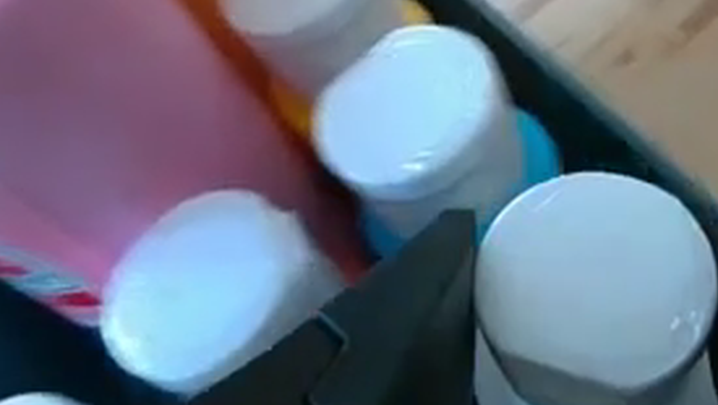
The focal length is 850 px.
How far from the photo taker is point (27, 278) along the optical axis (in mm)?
136

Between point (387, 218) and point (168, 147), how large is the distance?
33 mm

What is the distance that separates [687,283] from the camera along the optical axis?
8.4 cm

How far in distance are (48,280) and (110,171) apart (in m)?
0.024

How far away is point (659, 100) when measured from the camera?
0.217 metres

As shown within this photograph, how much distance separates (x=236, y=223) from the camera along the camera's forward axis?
0.389ft

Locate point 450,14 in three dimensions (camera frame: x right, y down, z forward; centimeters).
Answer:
(2.1, -4.4, 19.6)

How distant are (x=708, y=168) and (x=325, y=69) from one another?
0.112 metres

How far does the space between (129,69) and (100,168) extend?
14 mm

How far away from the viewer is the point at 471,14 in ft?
0.620

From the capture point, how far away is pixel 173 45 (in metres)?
0.127

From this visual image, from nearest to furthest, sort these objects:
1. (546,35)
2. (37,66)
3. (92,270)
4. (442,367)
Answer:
(442,367) → (37,66) → (92,270) → (546,35)

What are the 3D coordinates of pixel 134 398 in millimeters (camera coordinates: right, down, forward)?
(-54, 48, 227)

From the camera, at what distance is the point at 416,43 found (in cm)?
12.0

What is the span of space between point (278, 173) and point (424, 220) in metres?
0.038

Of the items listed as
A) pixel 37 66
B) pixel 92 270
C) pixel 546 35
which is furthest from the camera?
pixel 546 35

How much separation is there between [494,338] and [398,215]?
0.033 m

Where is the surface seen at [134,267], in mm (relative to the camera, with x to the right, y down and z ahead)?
(-29, 8, 120)

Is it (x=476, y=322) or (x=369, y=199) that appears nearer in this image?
(x=476, y=322)

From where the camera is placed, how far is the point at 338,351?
0.233 ft

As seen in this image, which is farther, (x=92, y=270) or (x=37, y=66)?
(x=92, y=270)

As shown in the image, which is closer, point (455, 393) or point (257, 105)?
point (455, 393)

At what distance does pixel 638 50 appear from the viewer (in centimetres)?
22.8
